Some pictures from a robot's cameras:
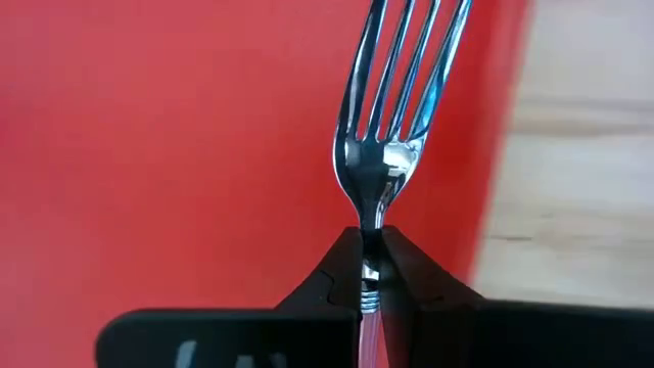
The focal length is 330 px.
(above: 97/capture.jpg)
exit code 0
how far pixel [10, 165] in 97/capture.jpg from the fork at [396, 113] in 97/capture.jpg 18.5 cm
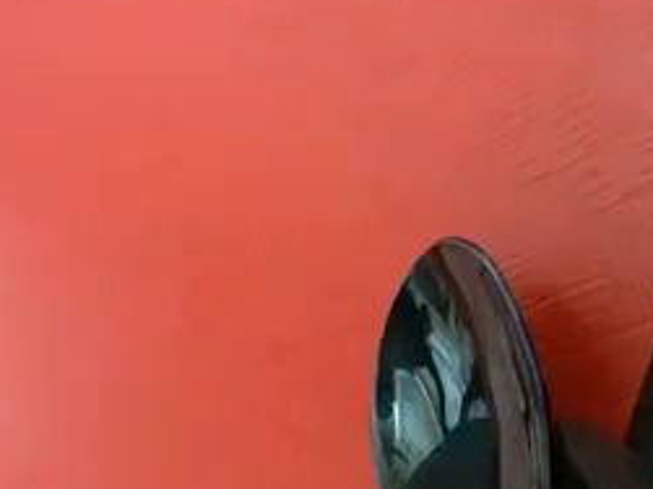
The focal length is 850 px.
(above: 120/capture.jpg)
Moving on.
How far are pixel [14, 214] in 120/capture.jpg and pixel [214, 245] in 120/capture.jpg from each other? 6.4 cm
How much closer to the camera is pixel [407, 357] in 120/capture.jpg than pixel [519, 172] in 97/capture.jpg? 2.2 cm
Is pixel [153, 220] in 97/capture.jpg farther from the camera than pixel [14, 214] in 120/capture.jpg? no
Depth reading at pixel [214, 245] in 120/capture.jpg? 16.2 cm
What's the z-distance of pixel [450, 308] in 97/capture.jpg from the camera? 5.7 cm
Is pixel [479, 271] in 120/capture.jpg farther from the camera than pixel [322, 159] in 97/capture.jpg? no
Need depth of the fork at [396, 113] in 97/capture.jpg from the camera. 10.0 cm
